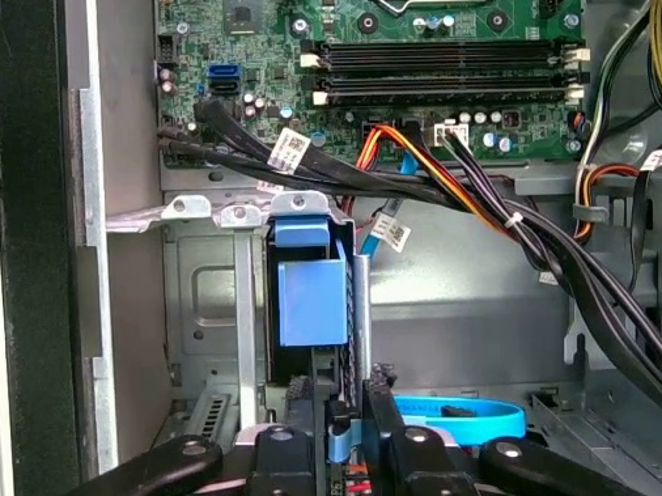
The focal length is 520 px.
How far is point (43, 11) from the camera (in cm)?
13.7
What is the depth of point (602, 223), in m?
0.273
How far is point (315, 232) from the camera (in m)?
0.155
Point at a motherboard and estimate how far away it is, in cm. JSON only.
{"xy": [336, 7], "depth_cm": 29.3}
